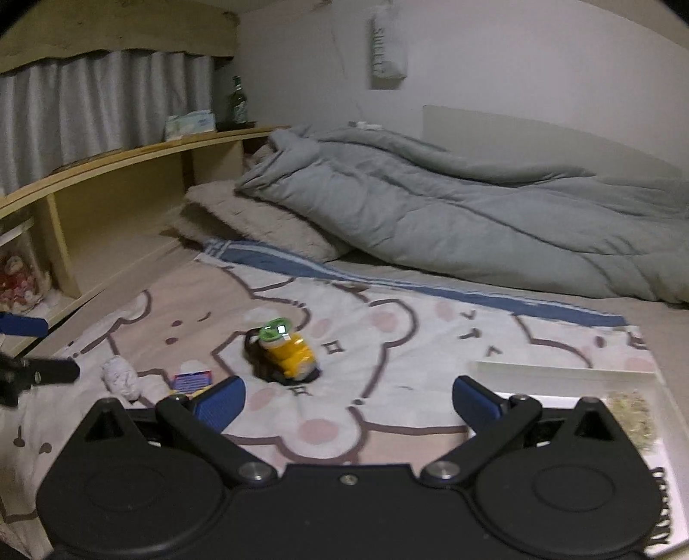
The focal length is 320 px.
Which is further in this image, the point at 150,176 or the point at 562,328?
the point at 150,176

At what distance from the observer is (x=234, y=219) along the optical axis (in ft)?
2.339

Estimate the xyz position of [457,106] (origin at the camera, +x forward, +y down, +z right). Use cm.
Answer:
(98.5, -71.2, 39.3)

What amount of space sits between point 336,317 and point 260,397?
0.654 ft

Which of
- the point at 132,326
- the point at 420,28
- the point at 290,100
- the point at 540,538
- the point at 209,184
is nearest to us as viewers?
the point at 540,538

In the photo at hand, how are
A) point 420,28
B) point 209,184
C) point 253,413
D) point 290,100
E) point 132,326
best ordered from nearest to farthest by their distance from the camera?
point 253,413 → point 132,326 → point 209,184 → point 420,28 → point 290,100

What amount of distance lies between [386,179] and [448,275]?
0.308 metres

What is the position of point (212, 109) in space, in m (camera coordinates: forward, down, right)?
(1.206, -0.885, -0.654)

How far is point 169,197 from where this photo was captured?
99.8 centimetres

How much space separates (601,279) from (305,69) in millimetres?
1298

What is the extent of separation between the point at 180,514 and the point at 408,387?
391 millimetres

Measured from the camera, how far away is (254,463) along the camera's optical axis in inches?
2.23

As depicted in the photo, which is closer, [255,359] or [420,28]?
[255,359]

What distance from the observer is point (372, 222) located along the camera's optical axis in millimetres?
717

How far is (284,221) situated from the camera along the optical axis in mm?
727

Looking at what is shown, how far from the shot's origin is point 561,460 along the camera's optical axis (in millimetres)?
51

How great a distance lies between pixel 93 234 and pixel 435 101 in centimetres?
125.5

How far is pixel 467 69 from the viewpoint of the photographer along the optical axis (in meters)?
0.898

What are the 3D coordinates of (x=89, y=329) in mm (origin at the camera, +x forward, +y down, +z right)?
(431, 56, -470)

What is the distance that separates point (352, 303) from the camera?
563 millimetres

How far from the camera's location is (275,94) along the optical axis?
116.4 cm

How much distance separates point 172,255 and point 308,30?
1062 millimetres
